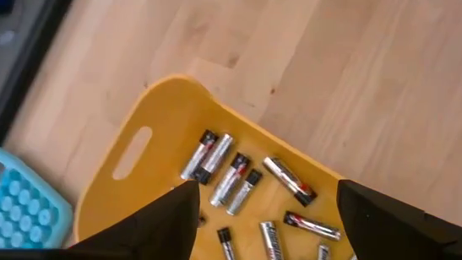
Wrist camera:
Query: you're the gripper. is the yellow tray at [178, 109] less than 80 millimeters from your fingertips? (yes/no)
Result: No
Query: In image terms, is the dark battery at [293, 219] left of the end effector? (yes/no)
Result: No
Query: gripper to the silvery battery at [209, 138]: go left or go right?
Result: left
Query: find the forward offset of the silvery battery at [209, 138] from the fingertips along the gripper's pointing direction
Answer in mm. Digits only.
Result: 114
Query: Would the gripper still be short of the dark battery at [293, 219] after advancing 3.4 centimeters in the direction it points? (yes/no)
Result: Yes
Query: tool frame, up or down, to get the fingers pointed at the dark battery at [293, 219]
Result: down
